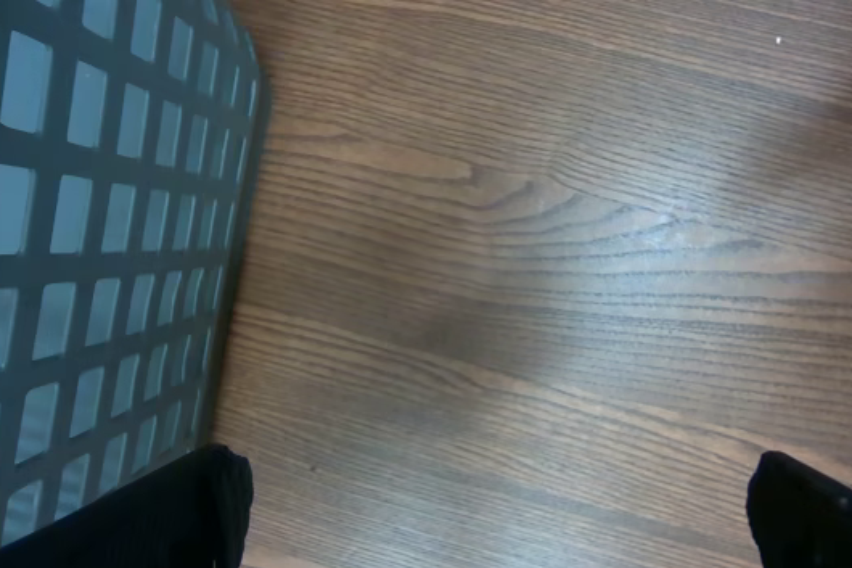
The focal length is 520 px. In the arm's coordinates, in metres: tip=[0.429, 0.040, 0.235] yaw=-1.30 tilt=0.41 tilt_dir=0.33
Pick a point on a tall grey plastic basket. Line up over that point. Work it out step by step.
Tall grey plastic basket: at (124, 89)
Going straight down, the gripper lands at: (501, 325)
Gap right in the picture ~ -0.139 m
Gap up in the picture ~ 0.102 m
Picture right, in the arm's axes = (cos(yaw), sin(yaw)) = (cos(-1.30), sin(-1.30)) = (0.267, -0.964)
Picture up, in the arm's axes = (-sin(yaw), cos(yaw)) = (0.964, 0.267)
Move = gap right * picture right + gap up * picture up = -0.139 * (0.267, -0.964) + 0.102 * (0.964, 0.267) = (0.061, 0.161) m
Goal = tip + move = (0.429, 0.040) + (0.061, 0.161) = (0.490, 0.201) m
Distance to move = sqrt(0.061**2 + 0.161**2) = 0.172 m
Lined up to begin with (within 0.02 m)? 0.172 >= 0.02, so no
